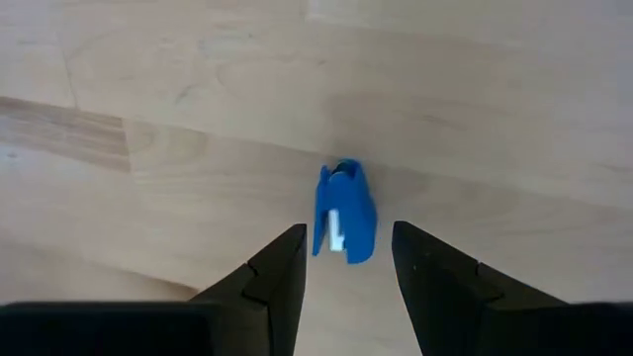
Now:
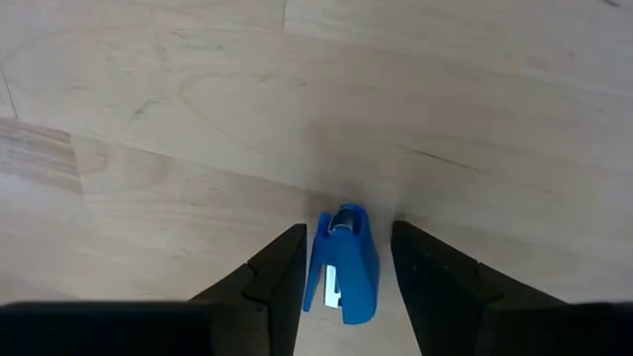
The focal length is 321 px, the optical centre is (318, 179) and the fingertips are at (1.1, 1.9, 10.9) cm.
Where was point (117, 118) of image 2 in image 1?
[162, 101]
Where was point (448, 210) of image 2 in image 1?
[445, 164]
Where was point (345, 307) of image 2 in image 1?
[349, 248]
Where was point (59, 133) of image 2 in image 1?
[112, 119]
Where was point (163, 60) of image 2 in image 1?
[203, 50]
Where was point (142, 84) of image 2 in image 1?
[185, 71]
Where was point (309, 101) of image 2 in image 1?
[327, 78]
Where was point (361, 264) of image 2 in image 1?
[360, 207]
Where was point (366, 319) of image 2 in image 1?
[366, 258]
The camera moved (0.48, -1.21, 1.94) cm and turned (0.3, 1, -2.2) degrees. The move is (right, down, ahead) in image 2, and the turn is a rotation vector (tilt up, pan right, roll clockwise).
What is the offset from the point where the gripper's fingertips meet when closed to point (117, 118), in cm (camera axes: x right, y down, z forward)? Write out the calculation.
Same point in image 1: (162, 101)
Lens distortion: small
Without the rotation = (162, 101) rotated by (-0.3, -1, 2.2) degrees = (158, 96)
Parallax in x = 158 - 117 = 41 px
Pixels from centre = 158 - 318 = -160 px
Depth = (focal length * move right - pixels from centre * move ahead) / parallax = (321 * 0.48 - (-160) * 1.94) / 41 = (154.08 - (-310.4)) / 41 = 464.48 / 41 = 11.3 cm
Right of the camera = (x - centre x) * depth / focal length = (117 - 318) * 11.3 / 321 = -7.1 cm
Down from the camera = (y - centre y) * depth / focal length = (118 - 179) * 11.3 / 321 = -2.1 cm
Offset = (right, down, depth) - fingertips = (-7.1, -2.1, 11.3) - (1.1, 1.9, 10.9) = (-8.2, -4.0, 0.4) cm
If I closed now, would that point be between the fingertips? no
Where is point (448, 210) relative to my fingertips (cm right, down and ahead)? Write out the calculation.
Same point in image 1: (445, 164)
Lens distortion: small
Without the rotation = (445, 164) rotated by (-0.3, -1, 2.2) degrees = (439, 171)
Parallax in y = 171 - 210 = -39 px
Pixels from centre = 171 - 179 = -8 px
Depth = (focal length * move down - pixels from centre * move ahead) / parallax = (321 * (-1.21) - (-8) * 1.94) / (-39) = (-388.41 - (-15.52)) / (-39) = -372.89 / (-39) = 9.6 cm
Right of the camera = (x - centre x) * depth / focal length = (448 - 318) * 9.6 / 321 = 3.9 cm
Down from the camera = (y - centre y) * depth / focal length = (210 - 179) * 9.6 / 321 = 0.9 cm
Offset = (right, down, depth) - fingertips = (3.9, 0.9, 9.6) - (1.1, 1.9, 10.9) = (2.8, -1.0, -1.3) cm
If I closed now, would that point be between the fingertips? maybe
